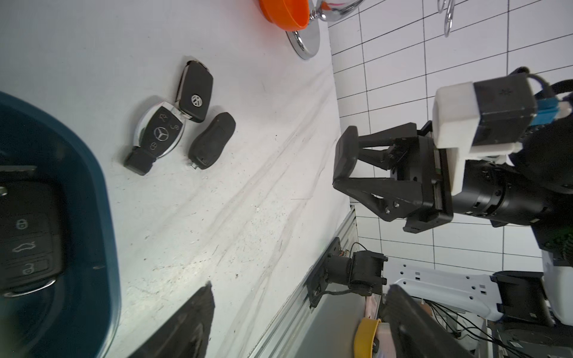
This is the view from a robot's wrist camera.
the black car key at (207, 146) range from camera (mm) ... 256
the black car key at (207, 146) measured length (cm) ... 8.5
